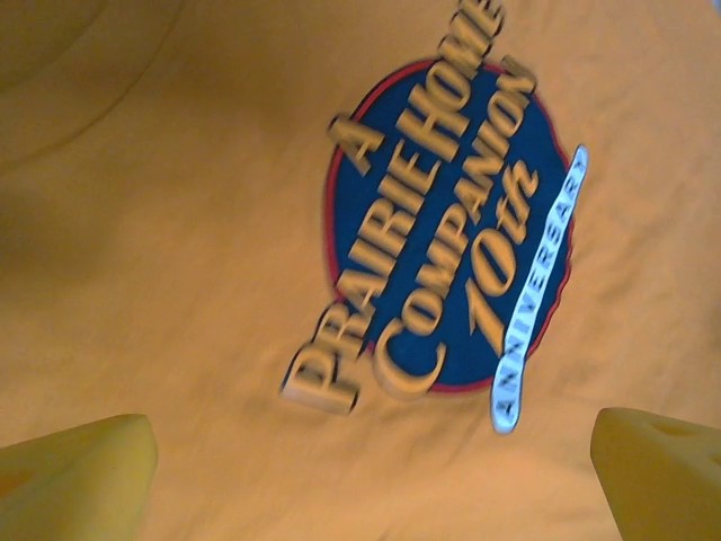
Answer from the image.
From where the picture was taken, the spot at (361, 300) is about 7.3 inches away.
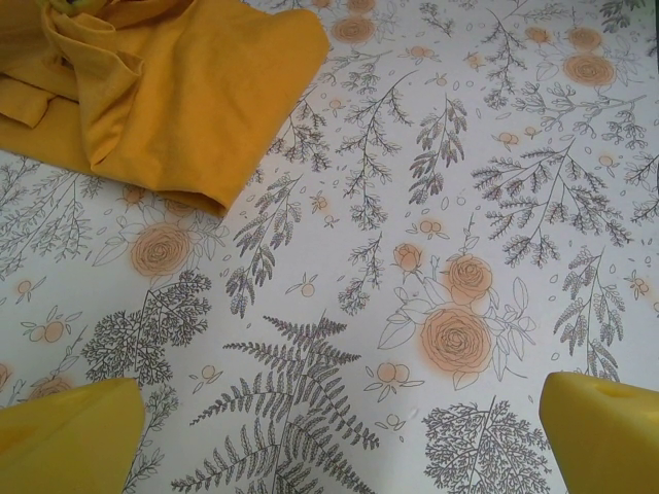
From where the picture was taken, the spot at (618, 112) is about 11.8 inches away.
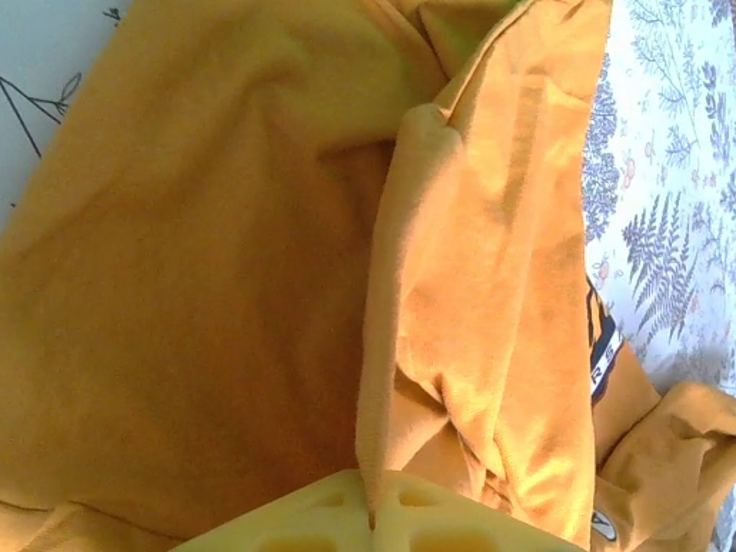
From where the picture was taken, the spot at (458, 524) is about 2.8 inches away.
